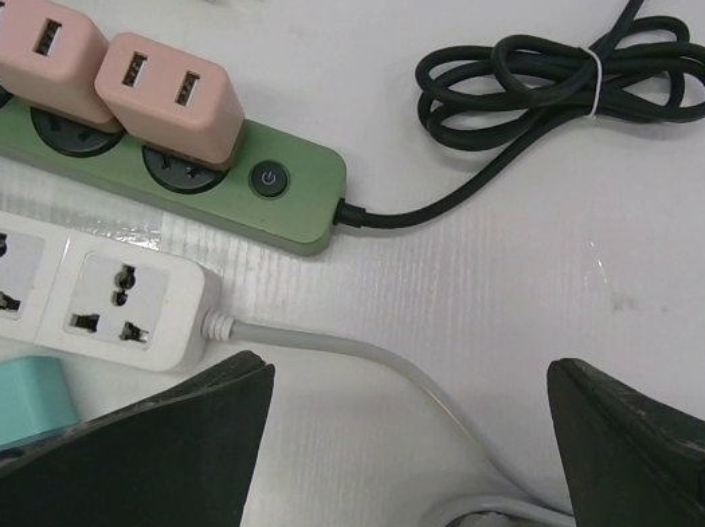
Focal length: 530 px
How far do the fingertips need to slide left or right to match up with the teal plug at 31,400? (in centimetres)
Left: 15.1 cm.
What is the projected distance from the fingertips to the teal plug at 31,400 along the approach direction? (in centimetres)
2.2 cm.
